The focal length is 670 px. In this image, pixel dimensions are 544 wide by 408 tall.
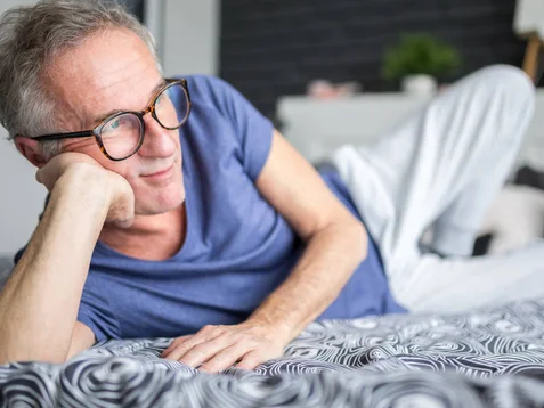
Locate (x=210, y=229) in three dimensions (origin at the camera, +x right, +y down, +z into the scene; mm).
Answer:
(-121, 50, 1317)

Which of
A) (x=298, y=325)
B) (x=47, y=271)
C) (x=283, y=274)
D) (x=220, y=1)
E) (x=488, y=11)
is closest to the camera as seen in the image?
(x=47, y=271)

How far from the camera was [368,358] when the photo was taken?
95cm

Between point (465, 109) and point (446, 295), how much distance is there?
1.61ft

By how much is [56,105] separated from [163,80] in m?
0.18

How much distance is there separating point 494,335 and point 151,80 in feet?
2.42

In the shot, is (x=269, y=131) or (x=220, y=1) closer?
(x=269, y=131)

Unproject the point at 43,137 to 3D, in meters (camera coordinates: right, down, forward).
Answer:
(-0.39, -0.12, 1.16)

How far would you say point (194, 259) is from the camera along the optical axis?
1.30 m

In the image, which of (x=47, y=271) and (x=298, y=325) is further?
(x=298, y=325)

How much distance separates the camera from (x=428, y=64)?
133 inches

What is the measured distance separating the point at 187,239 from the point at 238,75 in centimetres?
314

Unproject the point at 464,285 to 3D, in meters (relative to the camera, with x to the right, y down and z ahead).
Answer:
(0.47, 0.20, 1.61)

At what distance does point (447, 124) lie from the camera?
176 centimetres

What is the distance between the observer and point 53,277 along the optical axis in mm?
933

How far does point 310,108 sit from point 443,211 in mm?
1943

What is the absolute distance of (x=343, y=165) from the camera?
5.81 ft

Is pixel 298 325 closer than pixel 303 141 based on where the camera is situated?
Yes

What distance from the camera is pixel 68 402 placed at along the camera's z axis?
675mm

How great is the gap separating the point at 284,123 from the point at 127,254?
2501mm

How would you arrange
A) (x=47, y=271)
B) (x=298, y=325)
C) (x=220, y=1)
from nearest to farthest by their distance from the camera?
(x=47, y=271)
(x=298, y=325)
(x=220, y=1)

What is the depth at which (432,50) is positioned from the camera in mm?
3381

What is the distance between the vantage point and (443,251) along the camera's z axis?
1.77m
